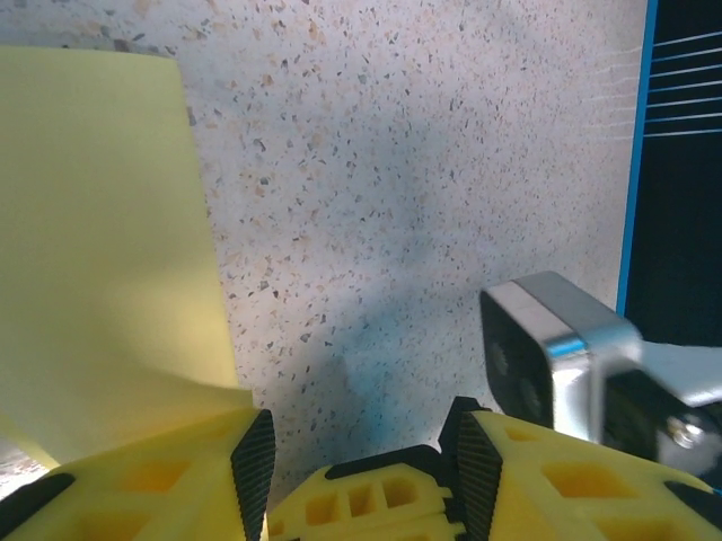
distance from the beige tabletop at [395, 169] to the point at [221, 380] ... 10.5 cm.
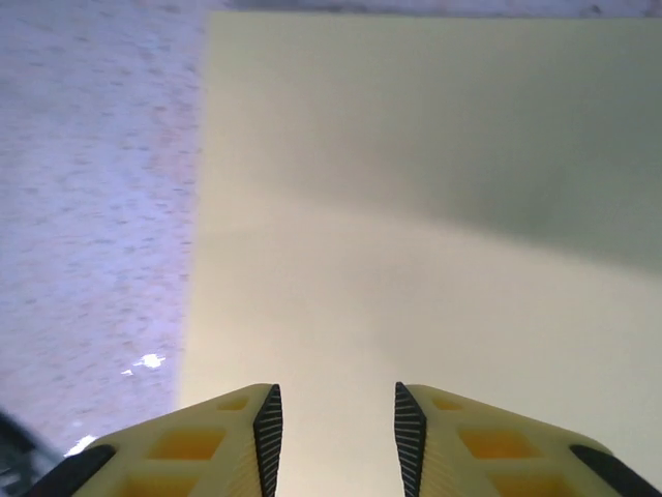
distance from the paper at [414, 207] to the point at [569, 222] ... 4.9 cm.
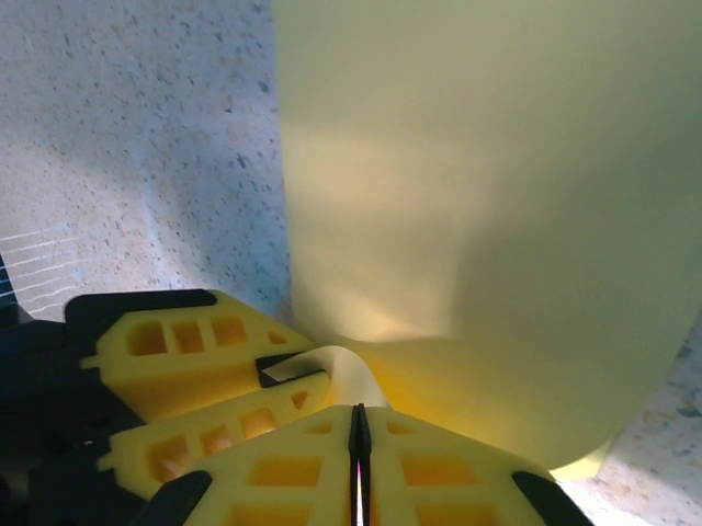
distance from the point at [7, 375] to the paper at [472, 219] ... 10.9 cm.
